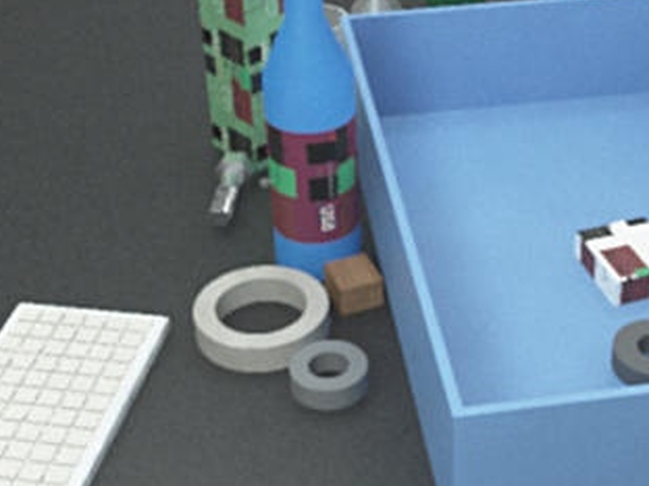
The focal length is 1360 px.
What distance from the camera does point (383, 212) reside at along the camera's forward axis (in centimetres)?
113.8

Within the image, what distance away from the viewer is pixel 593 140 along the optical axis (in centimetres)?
135.7

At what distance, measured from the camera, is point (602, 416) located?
87.6 cm

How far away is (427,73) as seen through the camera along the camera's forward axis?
1393 mm

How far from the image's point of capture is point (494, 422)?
2.849 feet

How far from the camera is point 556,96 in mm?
1425
